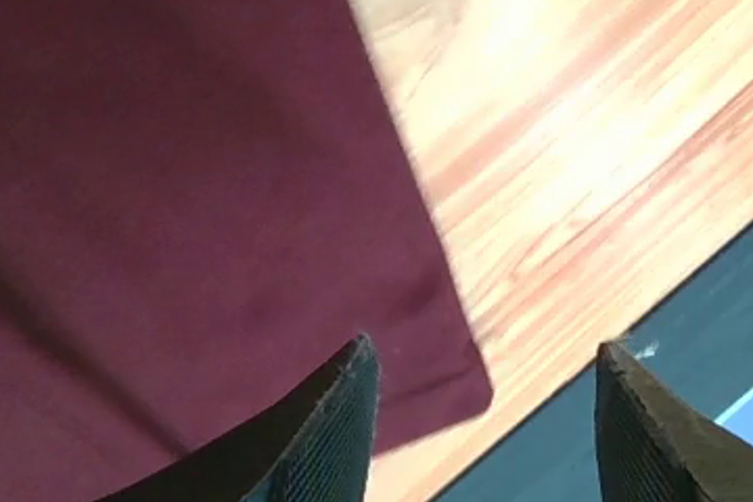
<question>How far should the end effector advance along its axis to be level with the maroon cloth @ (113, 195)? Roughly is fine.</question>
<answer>about 0.03 m</answer>
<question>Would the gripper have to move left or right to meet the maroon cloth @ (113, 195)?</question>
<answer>left</answer>
